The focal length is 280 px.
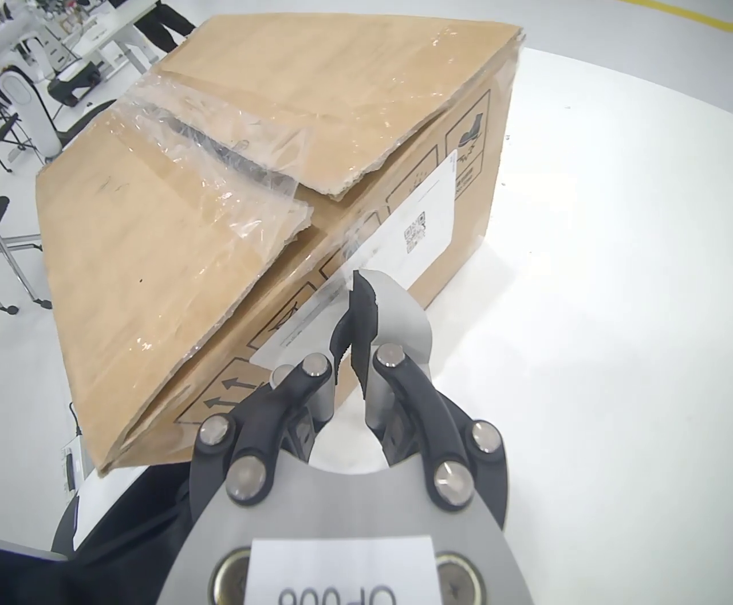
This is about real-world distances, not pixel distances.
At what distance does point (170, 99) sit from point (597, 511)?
0.41 meters

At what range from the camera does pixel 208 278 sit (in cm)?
10.6

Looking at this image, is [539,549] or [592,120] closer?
[539,549]

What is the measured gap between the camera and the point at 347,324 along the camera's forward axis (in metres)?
0.11

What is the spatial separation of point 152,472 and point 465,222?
75.0 centimetres

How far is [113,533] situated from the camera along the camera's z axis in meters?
0.50

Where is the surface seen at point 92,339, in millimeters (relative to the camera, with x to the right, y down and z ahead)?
(-113, 19, 115)

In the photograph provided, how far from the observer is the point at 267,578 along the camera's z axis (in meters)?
0.04

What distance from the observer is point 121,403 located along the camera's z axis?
0.10m

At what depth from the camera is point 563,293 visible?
215mm

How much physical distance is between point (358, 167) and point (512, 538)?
0.24 metres

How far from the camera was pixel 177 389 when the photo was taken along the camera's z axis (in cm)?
9.6

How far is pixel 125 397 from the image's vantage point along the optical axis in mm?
96

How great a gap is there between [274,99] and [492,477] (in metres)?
0.18

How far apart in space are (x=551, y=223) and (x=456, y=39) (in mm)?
187

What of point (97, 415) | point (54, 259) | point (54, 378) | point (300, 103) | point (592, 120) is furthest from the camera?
point (54, 378)

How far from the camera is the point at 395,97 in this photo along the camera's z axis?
113mm

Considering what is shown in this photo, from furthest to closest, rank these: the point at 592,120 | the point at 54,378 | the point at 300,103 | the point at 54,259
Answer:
the point at 54,378, the point at 592,120, the point at 54,259, the point at 300,103

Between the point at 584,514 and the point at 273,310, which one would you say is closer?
the point at 273,310

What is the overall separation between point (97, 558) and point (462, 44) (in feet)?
2.74

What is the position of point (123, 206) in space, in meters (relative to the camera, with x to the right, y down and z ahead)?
(-0.131, -0.051, 0.151)

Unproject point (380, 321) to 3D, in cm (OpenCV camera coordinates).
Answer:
(0.9, 0.9, 9.9)
